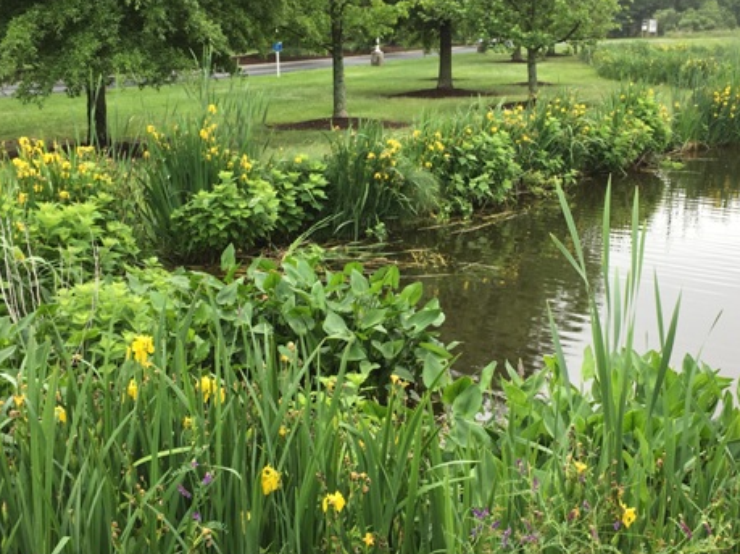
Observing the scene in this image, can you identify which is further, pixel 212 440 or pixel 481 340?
pixel 481 340

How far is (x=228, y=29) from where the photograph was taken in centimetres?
1292

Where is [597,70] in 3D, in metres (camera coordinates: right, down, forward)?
(7.35, -6.69, 31.09)

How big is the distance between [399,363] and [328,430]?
108 inches

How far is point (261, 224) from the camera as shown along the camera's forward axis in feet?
26.4

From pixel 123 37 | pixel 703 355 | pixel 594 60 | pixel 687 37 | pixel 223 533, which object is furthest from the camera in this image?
pixel 687 37

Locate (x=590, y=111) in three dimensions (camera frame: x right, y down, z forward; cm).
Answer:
(301, -225, 1309)

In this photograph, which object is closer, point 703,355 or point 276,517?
point 276,517

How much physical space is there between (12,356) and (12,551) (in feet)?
3.92

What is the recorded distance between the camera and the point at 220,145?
8.14 meters

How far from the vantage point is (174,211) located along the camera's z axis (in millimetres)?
7718

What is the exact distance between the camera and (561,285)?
25.2ft

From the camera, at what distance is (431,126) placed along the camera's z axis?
10.2 meters

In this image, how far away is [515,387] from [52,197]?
4790 mm

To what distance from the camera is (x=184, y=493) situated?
2.40 m

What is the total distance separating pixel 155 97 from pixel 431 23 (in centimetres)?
756

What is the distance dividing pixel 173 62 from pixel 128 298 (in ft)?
25.6

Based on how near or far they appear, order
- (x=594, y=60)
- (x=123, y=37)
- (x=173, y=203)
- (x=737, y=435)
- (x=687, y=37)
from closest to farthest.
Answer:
1. (x=737, y=435)
2. (x=173, y=203)
3. (x=123, y=37)
4. (x=594, y=60)
5. (x=687, y=37)

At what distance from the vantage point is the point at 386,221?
30.6ft

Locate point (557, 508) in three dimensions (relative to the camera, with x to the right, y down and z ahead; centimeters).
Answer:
(48, 59, 246)

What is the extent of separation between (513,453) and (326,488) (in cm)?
55

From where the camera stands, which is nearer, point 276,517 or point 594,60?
point 276,517

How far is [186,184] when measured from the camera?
795cm
